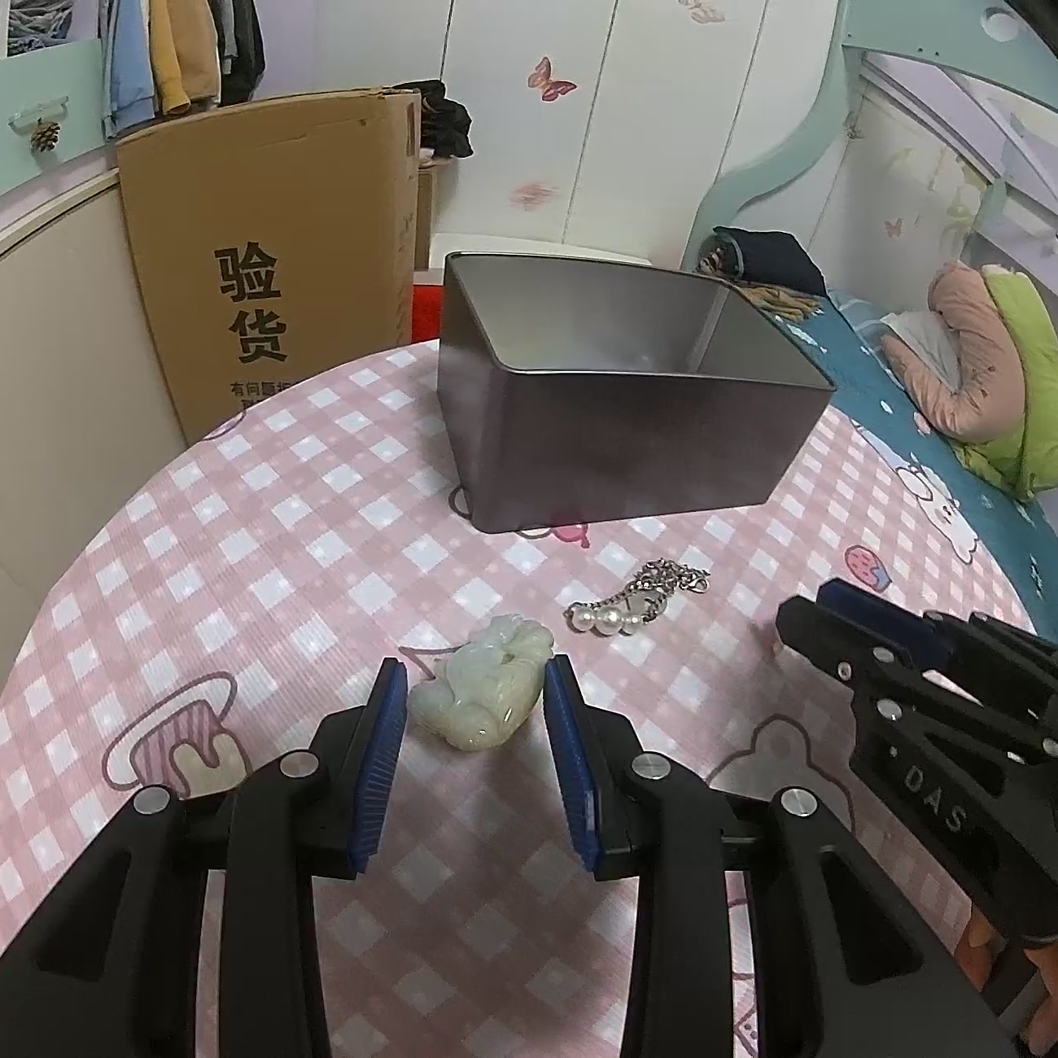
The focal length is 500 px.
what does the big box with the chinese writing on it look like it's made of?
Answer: it looks like it's made of brown cardboard.
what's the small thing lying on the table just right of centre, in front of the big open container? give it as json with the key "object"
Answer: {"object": "chain bracelet with pearl-like beads"}
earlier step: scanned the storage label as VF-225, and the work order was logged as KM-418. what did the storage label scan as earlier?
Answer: the storage label scanned as VF-225.
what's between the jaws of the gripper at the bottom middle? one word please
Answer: carving
For my lab report, what is the width of the pale green jade carving at (482, 692)? Give it in centimeters.
Answer: 2.5 centimeters
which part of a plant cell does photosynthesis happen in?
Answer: the chloroplast
